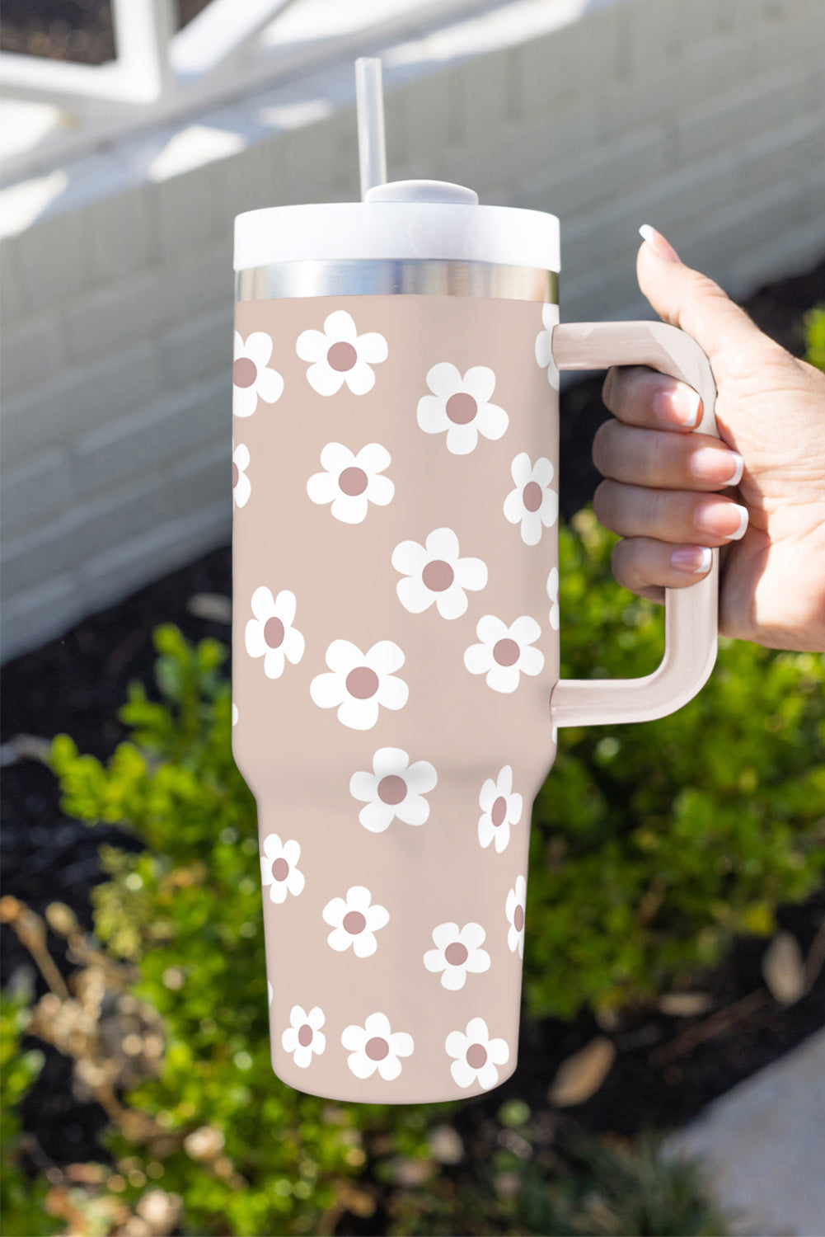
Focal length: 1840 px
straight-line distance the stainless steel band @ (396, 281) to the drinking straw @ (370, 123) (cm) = 6.2
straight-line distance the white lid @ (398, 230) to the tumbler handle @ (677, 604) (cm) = 15.0
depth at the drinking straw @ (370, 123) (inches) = 22.1
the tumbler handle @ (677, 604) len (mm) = 125
